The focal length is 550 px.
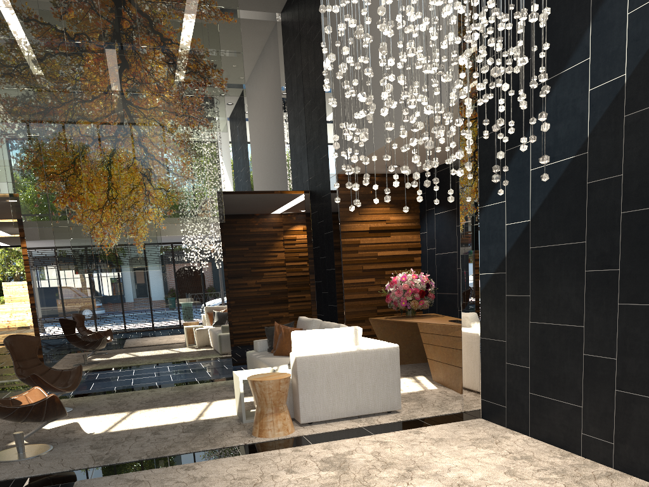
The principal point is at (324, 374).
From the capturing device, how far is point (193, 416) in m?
5.70

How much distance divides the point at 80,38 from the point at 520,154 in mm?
5998

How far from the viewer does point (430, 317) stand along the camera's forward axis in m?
7.39

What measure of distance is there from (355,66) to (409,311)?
432cm

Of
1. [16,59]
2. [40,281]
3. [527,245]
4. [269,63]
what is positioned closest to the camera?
[527,245]

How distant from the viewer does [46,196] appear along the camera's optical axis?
23.3 ft

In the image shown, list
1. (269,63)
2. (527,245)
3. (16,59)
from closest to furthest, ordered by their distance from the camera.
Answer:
(527,245) < (16,59) < (269,63)

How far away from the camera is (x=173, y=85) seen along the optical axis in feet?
24.2

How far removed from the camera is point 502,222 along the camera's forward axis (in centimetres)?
439

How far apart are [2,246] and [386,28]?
1613 cm

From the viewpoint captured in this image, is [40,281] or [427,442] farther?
[40,281]

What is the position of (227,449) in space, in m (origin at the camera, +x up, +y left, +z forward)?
(-0.62, 0.80, 4.53)

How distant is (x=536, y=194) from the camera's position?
398 centimetres

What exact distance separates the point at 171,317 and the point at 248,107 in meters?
3.51

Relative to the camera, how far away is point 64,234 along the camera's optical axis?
723cm

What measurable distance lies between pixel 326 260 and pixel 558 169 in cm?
514

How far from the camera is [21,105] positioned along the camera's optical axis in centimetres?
687

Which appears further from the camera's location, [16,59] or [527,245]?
[16,59]

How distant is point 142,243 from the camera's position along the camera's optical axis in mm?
7545

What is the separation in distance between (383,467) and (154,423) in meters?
2.70

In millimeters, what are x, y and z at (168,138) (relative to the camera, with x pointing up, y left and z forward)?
(3221, 2122, 7452)

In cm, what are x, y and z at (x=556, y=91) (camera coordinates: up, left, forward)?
(191, -157, 369)

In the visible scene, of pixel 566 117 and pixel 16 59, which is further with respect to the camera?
pixel 16 59
